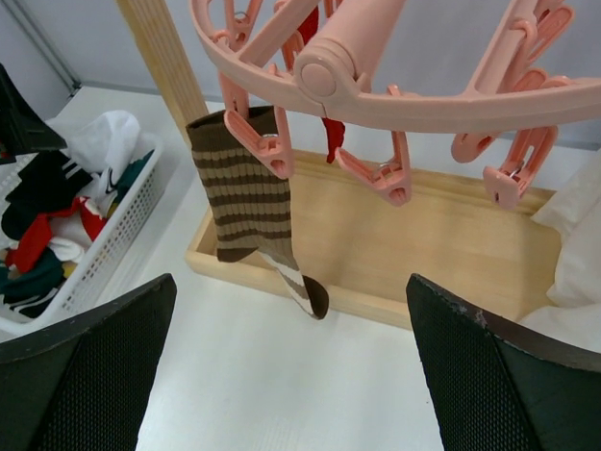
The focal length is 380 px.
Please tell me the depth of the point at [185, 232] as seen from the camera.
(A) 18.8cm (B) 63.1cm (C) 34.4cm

(B)

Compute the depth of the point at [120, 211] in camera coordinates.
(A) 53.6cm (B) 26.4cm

(A)

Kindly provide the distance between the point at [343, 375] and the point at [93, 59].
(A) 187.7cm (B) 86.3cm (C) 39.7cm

(B)

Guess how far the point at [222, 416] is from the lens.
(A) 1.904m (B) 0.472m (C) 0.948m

(B)

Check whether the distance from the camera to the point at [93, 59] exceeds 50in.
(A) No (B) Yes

(A)

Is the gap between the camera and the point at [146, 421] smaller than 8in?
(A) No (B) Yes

(A)

